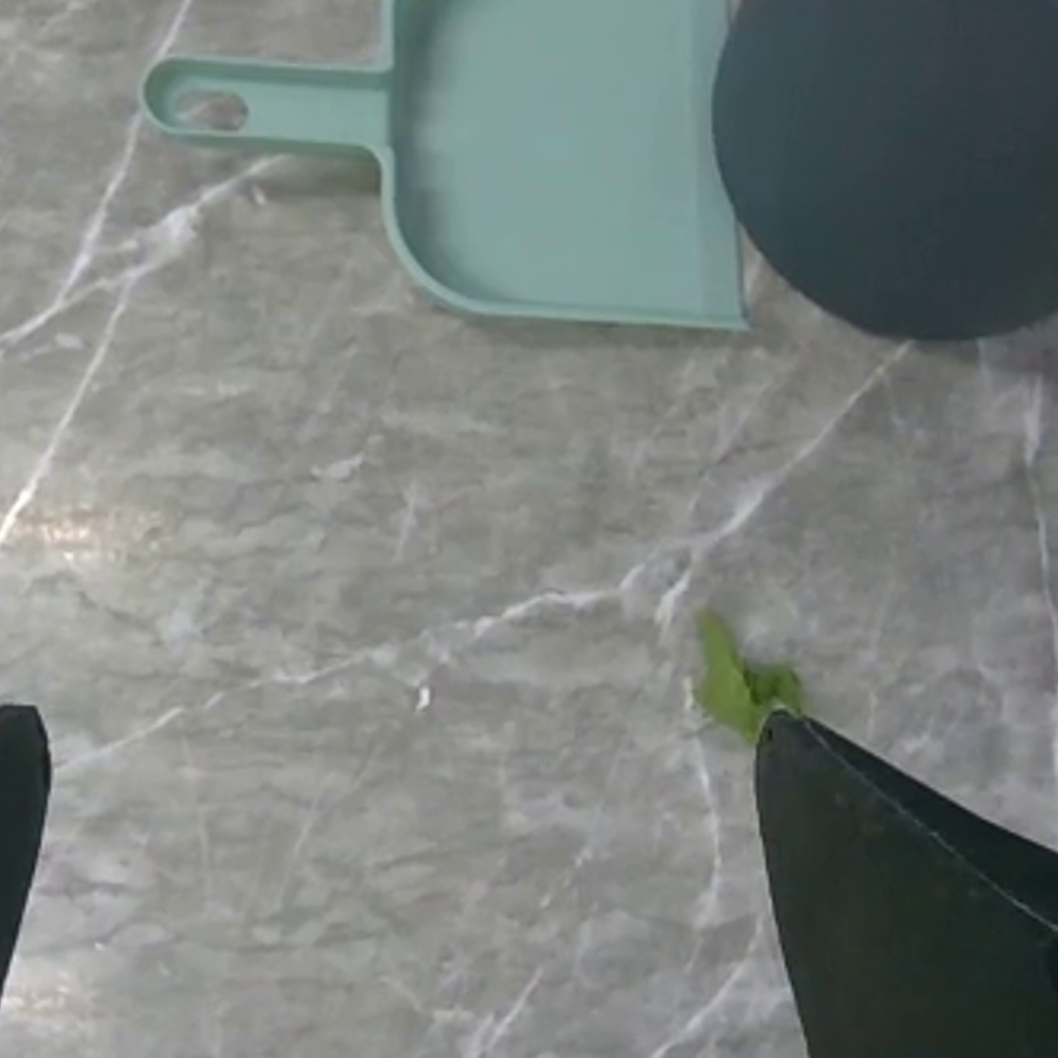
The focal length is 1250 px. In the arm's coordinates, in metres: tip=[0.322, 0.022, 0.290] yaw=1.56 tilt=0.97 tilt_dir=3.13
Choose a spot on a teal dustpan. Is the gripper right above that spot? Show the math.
Teal dustpan: pixel (532, 112)
Going straight down, the gripper lands at: (431, 719)
Error right in the picture ≈ 0.034 m
Error up in the picture ≈ 0.215 m
Picture right, in the arm's axes = (cos(yaw), sin(yaw)) = (cos(1.56), sin(1.56)) = (0.011, 1.000)
Picture up, in the arm's axes = (-sin(yaw), cos(yaw)) = (-1.000, 0.011)
Move = error right · picture right + error up · picture up = 0.034 · (0.011, 1.000) + 0.215 · (-1.000, 0.011) = (-0.215, 0.036) m
Goal = tip + move = (0.322, 0.022) + (-0.215, 0.036) = (0.107, 0.058) m
Distance to move = √((-0.215)² + 0.036²) = 0.218 m
Lined up (within 0.02 m)? 0.218 ≥ 0.02, so no
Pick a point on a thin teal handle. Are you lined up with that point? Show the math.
Thin teal handle: pixel (293, 106)
Going straight down, the gripper lands at: (431, 719)
Error right in the picture ≈ -0.050 m
Error up in the picture ≈ 0.213 m
Picture right, in the arm's axes = (cos(yaw), sin(yaw)) = (cos(1.56), sin(1.56)) = (0.011, 1.000)
Picture up, in the arm's axes = (-sin(yaw), cos(yaw)) = (-1.000, 0.011)
Move = error right · picture right + error up · picture up = -0.050 · (0.011, 1.000) + 0.213 · (-1.000, 0.011) = (-0.214, -0.048) m
Goal = tip + move = (0.322, 0.022) + (-0.214, -0.048) = (0.108, -0.026) m
Distance to move = √((-0.214)² + (-0.048)²) = 0.219 m
Lined up (within 0.02 m)? 0.219 ≥ 0.02, so no
